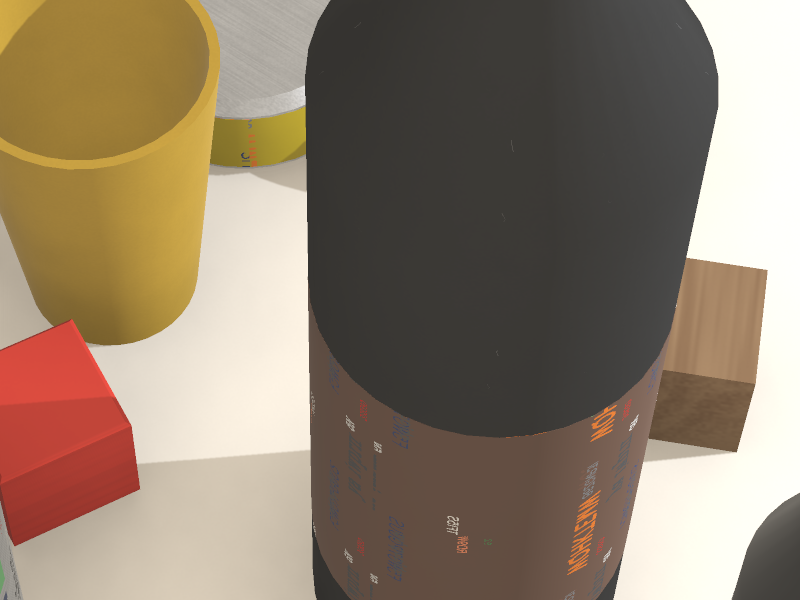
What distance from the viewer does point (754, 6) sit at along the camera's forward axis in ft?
2.775

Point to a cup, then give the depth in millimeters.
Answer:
[98,104], 754 millimeters

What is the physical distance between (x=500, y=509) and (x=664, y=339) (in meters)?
0.059

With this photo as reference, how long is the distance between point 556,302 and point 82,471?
0.228 metres

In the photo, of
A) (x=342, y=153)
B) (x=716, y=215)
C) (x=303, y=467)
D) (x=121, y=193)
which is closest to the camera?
(x=342, y=153)

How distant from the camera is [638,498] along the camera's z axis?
29.27 inches

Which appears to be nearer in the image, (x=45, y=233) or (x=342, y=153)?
(x=342, y=153)

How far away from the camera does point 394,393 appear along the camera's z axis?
22.53 inches

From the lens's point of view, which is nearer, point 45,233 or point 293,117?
point 45,233

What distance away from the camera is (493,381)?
0.555m

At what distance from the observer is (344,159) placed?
51.8 cm

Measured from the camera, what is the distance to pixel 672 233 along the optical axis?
0.535 m

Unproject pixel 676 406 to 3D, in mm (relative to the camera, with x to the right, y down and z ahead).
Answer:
(81, 31, 736)

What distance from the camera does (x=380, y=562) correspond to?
646 mm

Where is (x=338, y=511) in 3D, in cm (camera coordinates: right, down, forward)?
(-1.6, 5.4, 64.7)

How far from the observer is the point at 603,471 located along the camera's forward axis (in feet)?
2.000

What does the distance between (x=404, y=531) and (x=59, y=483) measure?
0.132 metres

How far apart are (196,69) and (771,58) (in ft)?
0.710
